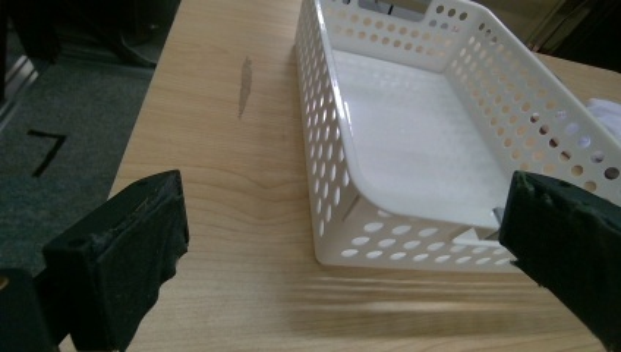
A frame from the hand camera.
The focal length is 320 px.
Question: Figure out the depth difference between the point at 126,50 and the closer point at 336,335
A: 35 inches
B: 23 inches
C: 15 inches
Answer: A: 35 inches

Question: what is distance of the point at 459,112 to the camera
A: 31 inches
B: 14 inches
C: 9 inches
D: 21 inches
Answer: B: 14 inches

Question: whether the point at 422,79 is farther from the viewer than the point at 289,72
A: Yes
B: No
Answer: A: Yes

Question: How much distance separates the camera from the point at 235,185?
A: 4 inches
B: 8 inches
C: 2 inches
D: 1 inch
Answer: B: 8 inches

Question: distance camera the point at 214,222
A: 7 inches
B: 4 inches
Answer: A: 7 inches

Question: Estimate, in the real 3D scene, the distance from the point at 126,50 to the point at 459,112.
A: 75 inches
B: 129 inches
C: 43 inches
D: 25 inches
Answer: C: 43 inches

